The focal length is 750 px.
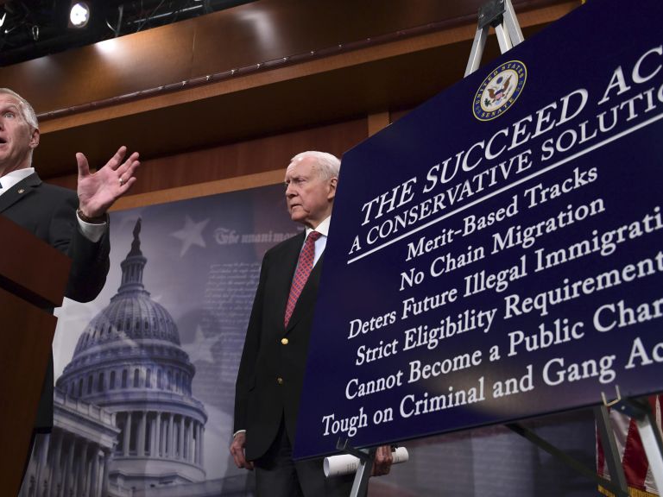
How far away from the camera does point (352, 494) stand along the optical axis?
4.22ft

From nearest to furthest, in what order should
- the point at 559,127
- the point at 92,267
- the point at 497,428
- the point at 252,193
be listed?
the point at 559,127 < the point at 92,267 < the point at 497,428 < the point at 252,193

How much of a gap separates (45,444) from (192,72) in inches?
77.3

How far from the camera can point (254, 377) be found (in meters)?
2.27

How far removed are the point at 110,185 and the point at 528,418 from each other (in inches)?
42.9

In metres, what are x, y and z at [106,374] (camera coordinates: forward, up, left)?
(3.46, -0.59, 1.05)

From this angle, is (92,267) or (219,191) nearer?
(92,267)

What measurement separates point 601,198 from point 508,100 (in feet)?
1.10

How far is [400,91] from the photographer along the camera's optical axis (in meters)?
3.66

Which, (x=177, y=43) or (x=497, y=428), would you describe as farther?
(x=177, y=43)

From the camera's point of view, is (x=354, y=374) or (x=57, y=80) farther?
(x=57, y=80)

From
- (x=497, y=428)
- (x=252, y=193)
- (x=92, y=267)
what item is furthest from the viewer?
(x=252, y=193)

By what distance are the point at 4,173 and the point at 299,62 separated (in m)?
1.80

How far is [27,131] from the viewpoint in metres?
2.23

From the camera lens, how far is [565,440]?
2591mm

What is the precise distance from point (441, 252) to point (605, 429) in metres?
0.40

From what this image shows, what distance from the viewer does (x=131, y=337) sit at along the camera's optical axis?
3.51 metres

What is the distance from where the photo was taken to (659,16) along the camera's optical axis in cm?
112

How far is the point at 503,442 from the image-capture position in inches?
106

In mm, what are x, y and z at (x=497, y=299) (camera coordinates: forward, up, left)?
(1150, -79, -255)

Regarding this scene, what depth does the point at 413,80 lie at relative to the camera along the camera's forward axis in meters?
3.59

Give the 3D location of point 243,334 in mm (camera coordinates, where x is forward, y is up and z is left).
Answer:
(3366, -389, 401)

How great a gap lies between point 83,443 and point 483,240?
2.64m
